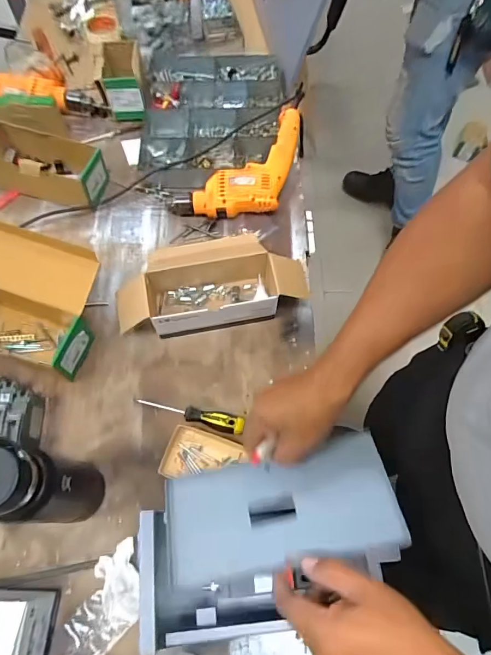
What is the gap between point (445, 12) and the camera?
0.980m

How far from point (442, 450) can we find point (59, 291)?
64.4cm

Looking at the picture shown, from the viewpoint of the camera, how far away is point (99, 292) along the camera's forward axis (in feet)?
2.515

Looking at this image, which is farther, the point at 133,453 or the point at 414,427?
the point at 133,453

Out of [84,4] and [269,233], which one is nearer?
[269,233]

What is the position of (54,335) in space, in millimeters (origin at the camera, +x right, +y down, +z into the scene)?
(-358, 22, 741)

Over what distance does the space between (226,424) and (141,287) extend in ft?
0.915

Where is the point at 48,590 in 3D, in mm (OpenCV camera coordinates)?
(-290, 390, 535)

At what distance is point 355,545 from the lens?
377mm

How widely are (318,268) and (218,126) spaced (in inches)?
27.22

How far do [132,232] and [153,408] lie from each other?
1.267 feet

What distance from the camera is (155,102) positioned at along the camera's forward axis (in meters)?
0.997

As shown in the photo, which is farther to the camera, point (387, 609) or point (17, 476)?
point (17, 476)

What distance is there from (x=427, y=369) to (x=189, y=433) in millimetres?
385

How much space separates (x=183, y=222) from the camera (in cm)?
85.5

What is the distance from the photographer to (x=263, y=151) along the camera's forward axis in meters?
0.943

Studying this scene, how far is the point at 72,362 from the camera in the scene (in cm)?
66.4

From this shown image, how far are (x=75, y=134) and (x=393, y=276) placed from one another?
2.980 feet

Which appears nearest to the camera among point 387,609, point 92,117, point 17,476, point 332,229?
point 387,609

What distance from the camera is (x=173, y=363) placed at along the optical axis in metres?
0.702

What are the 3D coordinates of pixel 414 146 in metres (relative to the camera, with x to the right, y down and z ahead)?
(0.495, -0.514, 1.209)

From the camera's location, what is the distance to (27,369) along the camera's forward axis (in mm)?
681

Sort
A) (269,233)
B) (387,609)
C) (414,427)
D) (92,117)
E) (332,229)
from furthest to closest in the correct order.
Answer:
(332,229)
(92,117)
(269,233)
(414,427)
(387,609)
